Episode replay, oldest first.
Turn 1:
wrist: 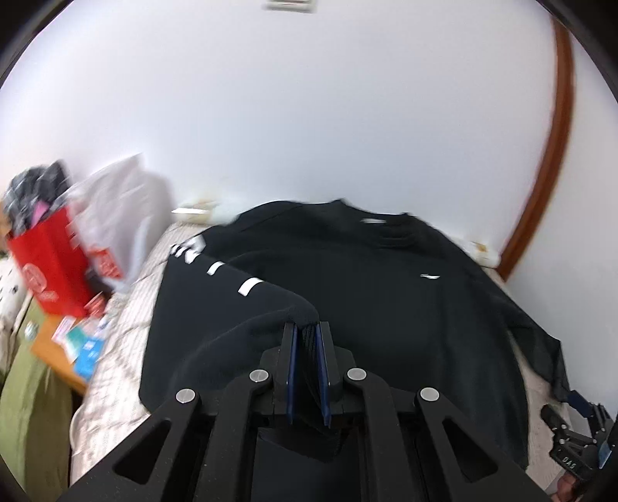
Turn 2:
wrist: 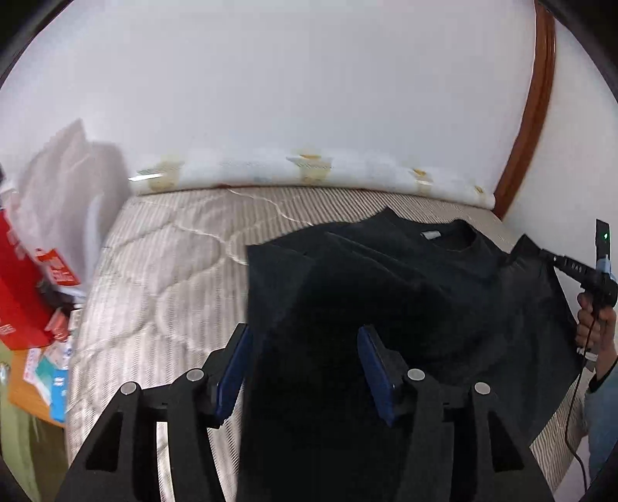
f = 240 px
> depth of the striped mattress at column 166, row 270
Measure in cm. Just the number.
21.7
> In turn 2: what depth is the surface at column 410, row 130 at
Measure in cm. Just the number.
35.5
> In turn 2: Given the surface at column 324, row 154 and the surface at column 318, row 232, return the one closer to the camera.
surface at column 318, row 232
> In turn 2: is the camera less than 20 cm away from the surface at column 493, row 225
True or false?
false
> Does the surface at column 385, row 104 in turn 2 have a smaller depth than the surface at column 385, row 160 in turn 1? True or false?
true
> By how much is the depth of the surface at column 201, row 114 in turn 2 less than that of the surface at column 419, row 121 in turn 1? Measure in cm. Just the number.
5.7
